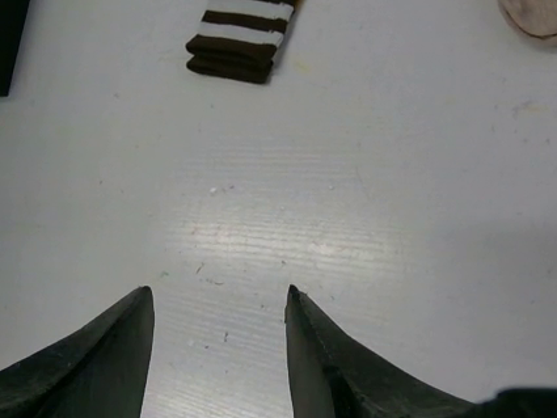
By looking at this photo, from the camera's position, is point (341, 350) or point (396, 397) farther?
point (341, 350)

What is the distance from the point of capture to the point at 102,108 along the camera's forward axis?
0.431 meters

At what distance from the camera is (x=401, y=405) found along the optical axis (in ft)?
0.232

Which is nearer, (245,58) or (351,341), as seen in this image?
(351,341)

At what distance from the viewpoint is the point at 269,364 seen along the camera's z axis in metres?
0.321

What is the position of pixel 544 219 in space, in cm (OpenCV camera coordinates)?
(13.9, 0.6, 28.1)

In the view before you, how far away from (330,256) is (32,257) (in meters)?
0.266

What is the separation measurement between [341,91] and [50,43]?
0.984 feet

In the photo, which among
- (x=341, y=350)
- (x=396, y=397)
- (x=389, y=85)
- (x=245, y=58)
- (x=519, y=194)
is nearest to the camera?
(x=396, y=397)

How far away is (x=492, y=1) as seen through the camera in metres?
0.320

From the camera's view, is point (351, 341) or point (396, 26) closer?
point (351, 341)

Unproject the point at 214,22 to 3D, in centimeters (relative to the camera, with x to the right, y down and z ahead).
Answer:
(-4.9, -13.9, 39.0)

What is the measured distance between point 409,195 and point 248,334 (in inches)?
5.24

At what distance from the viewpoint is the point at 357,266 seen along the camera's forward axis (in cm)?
31.4

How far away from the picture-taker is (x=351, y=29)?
0.353 m

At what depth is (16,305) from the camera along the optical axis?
42.3cm

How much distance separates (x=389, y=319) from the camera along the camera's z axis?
0.299m

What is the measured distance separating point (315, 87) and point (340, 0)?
0.063 m

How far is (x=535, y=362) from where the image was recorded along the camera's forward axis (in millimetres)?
266

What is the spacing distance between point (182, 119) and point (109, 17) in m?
0.139

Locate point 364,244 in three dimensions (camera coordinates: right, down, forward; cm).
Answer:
(5.2, 2.2, 31.6)

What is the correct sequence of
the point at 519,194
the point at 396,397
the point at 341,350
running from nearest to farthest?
the point at 396,397, the point at 341,350, the point at 519,194

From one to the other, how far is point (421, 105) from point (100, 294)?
266 mm
